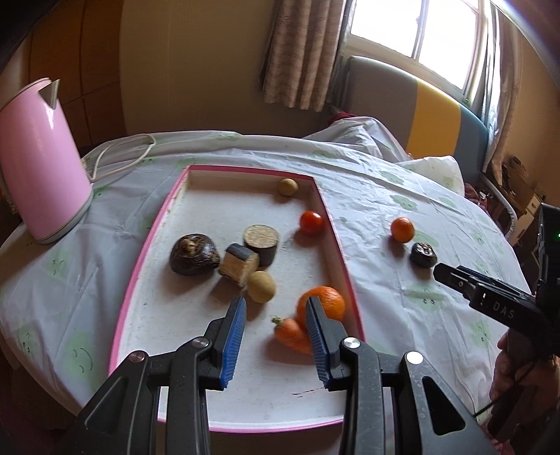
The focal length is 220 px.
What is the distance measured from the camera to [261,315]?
0.586 feet

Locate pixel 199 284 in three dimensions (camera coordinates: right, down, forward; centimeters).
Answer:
(-7.0, 3.7, 18.9)

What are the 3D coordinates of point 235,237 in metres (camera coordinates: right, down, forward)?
(-0.045, -0.007, 0.235)

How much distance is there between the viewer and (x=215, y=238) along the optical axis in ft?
0.752

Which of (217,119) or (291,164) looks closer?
(291,164)

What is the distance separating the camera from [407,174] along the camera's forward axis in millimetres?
462

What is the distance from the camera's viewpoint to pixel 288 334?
15.1 centimetres

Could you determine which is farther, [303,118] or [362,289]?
[303,118]

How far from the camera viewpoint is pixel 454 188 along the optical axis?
557mm

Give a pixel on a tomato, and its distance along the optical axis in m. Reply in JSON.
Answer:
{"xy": [311, 222], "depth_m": 0.244}

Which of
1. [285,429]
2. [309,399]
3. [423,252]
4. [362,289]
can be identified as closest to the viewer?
[285,429]

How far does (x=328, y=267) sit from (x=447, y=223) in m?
0.332

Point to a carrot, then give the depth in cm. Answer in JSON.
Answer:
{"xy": [290, 334], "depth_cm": 15.1}

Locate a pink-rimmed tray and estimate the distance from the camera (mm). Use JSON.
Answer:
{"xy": [147, 245], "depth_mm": 173}

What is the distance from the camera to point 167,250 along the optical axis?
8.13 inches

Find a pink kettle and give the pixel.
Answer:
(42, 168)

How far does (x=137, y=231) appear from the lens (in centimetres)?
22.4

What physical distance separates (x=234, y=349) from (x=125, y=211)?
0.266 m

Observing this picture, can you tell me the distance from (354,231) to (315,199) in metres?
0.068

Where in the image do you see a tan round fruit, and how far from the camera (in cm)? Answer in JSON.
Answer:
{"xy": [260, 286], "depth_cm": 17.4}

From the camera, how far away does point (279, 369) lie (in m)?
0.148

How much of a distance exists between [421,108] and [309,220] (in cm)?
114.8
